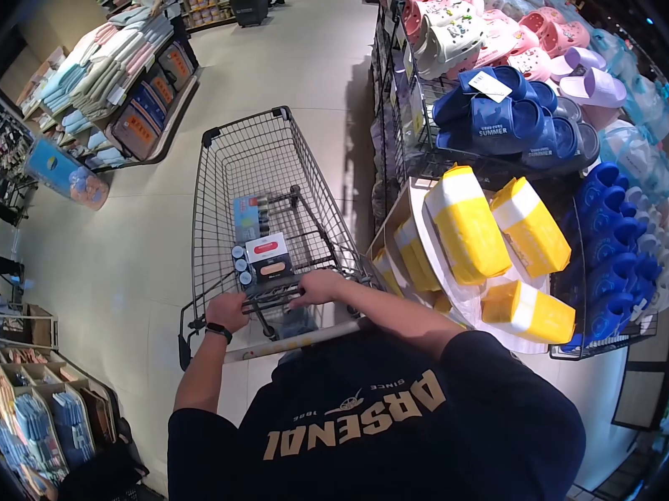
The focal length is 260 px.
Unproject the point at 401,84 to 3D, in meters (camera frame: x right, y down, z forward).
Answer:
(0.246, -0.609, 0.774)

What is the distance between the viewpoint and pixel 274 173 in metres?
1.093

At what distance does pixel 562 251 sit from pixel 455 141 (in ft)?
1.143

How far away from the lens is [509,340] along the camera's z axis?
45.3 cm

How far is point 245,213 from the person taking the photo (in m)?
1.030

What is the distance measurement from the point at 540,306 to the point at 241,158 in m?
1.181

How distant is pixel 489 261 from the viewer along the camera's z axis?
398mm

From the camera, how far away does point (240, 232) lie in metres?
1.025

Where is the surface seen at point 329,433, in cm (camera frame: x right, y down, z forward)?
(-0.5, 19.7, 22.6)

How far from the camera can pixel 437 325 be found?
38.2cm

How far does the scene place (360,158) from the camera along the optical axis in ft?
5.198

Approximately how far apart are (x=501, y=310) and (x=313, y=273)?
392 mm

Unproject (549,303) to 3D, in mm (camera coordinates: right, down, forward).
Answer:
(428, 104, 372)

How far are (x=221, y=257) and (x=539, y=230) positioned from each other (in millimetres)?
950

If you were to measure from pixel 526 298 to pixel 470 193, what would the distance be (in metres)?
0.228

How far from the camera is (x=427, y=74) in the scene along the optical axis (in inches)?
22.68

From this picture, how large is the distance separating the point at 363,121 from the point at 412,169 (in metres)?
1.123

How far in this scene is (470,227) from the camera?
1.350ft
